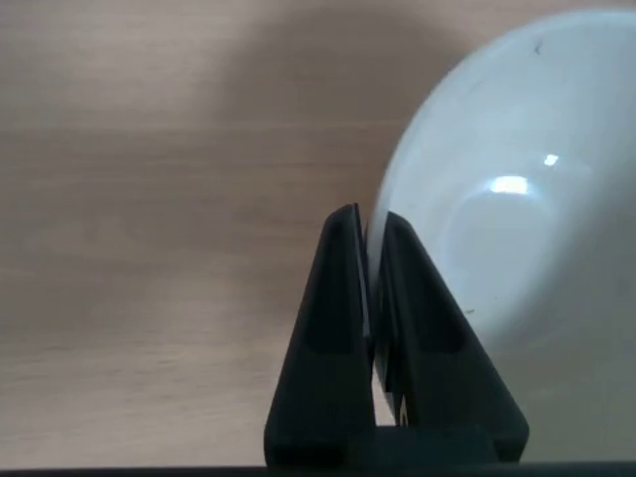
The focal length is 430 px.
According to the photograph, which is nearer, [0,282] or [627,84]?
[627,84]

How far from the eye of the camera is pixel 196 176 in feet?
0.586

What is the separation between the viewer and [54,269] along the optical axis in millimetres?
169

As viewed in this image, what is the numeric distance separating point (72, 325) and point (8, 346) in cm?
2.3

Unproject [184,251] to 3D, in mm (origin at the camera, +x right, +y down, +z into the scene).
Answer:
(-53, 5, 176)

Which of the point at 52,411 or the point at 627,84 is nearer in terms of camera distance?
the point at 627,84

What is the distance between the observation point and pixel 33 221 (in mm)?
169

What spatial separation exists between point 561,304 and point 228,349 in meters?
0.133

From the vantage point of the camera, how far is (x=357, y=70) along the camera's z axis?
190 mm

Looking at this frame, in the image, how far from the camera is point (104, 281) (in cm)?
17.1

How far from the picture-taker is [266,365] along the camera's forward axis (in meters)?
0.178

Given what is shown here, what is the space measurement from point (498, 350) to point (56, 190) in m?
0.184

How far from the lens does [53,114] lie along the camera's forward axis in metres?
0.172

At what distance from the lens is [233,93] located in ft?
0.600

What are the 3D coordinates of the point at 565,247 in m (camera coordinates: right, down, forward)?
(0.096, 0.003, 0.164)

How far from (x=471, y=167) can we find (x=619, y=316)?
0.257ft

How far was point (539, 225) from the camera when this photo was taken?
165 mm

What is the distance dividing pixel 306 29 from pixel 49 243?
0.136 m

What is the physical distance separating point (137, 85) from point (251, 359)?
0.393ft

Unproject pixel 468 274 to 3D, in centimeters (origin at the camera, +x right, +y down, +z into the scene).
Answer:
(5.9, 1.4, 16.7)

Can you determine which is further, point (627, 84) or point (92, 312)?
point (92, 312)
